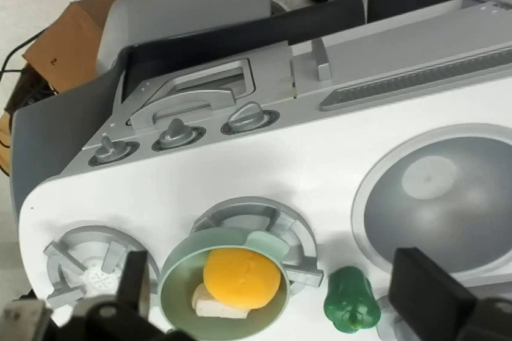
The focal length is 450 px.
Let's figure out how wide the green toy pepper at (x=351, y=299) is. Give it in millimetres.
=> 49 mm
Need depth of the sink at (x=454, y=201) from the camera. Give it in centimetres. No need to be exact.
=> 41 cm
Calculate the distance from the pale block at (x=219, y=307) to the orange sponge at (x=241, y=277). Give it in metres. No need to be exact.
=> 0.05 m
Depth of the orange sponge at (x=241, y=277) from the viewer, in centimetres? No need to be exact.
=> 38 cm
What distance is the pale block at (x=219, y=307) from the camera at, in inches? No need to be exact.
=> 16 in
